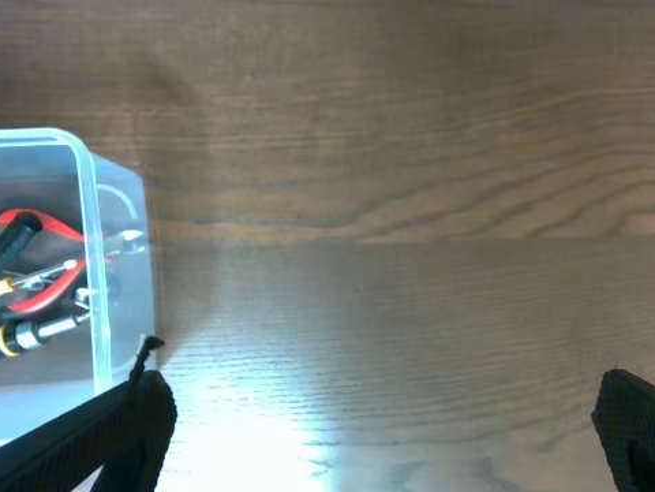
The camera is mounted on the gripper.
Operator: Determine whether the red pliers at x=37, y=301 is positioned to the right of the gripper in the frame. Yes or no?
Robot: no
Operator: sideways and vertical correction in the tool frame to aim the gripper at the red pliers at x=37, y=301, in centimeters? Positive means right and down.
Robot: [-25.2, 10.0]
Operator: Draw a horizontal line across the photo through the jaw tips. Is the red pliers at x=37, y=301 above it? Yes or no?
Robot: yes
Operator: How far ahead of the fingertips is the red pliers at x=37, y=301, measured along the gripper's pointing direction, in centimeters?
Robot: 20.0
